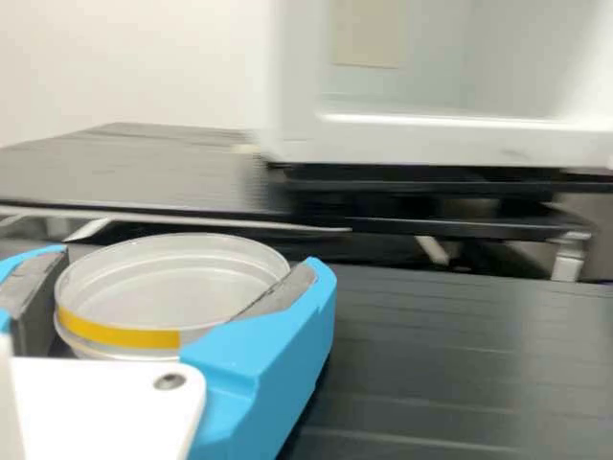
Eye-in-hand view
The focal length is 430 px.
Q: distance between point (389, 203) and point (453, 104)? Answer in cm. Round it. roughly 29 centimeters
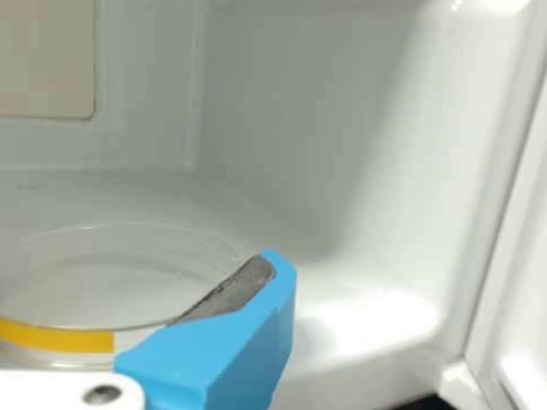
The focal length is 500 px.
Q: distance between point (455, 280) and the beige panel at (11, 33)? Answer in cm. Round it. roughly 30 centimeters
